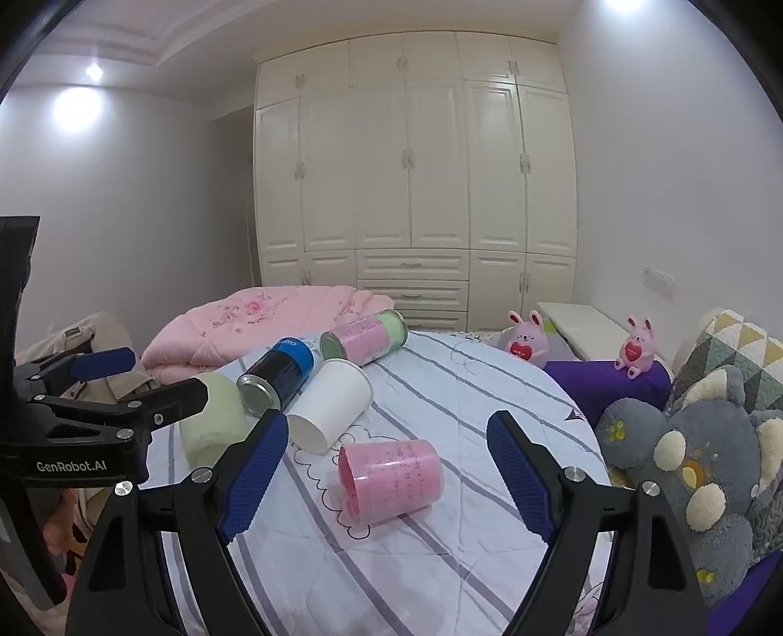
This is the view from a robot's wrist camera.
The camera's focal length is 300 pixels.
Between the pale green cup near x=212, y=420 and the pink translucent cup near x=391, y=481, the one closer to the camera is the pink translucent cup.
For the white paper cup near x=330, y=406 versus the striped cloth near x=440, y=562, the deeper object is the white paper cup.
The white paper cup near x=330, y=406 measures 61 mm across.
